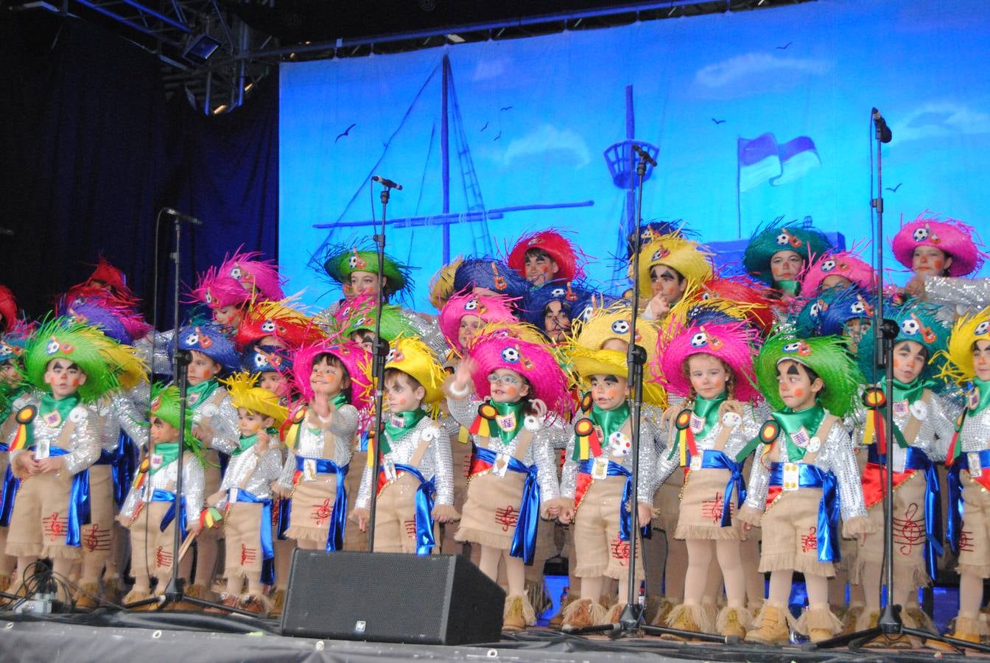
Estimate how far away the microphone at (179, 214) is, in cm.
507.8
